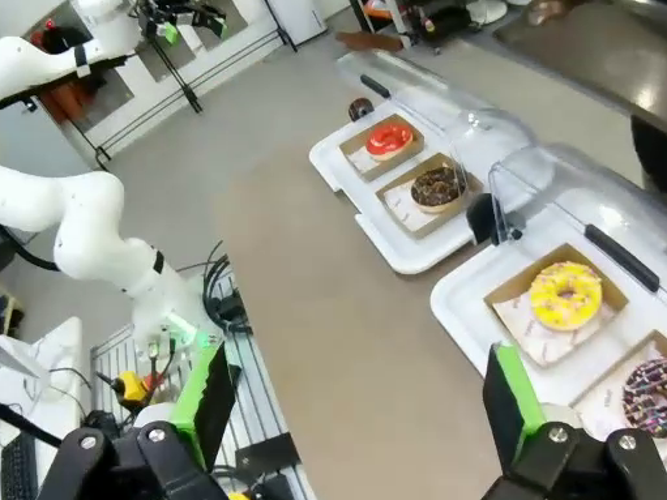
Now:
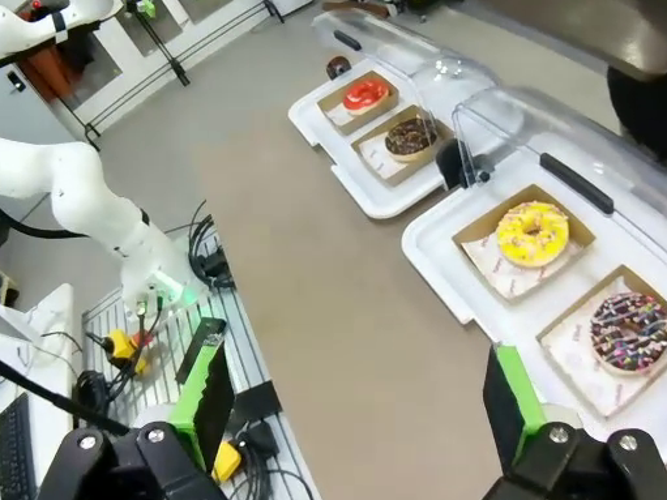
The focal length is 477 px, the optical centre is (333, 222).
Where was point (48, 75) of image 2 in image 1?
[60, 96]
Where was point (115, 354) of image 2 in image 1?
[126, 396]
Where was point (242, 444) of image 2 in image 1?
[258, 496]
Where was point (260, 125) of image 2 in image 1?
[279, 166]
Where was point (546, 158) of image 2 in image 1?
[591, 230]
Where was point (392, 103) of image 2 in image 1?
[416, 149]
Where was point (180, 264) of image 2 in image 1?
[194, 306]
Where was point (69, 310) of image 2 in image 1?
[78, 345]
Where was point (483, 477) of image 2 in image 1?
out of view
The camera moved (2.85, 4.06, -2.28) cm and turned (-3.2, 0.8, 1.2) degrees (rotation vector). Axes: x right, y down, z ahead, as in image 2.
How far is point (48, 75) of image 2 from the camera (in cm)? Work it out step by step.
Same point in image 1: (60, 96)
Lens distortion: too large to triangulate
Depth: about 343.6 cm
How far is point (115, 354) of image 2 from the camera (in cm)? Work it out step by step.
Same point in image 1: (126, 396)
Lens distortion: too large to triangulate
Depth: about 89.2 cm
